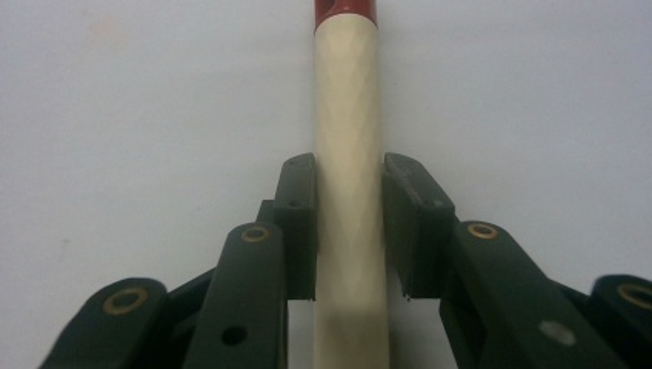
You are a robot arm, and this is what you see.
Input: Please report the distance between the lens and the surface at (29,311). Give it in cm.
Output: 11.3 centimeters
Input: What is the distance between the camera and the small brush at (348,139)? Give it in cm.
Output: 9.3 centimeters
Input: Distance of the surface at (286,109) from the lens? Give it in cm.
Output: 13.1 centimeters
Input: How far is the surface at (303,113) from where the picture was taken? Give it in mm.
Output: 130 millimeters
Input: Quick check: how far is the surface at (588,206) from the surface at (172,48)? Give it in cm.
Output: 17.2 centimeters
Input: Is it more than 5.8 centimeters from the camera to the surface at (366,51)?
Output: Yes
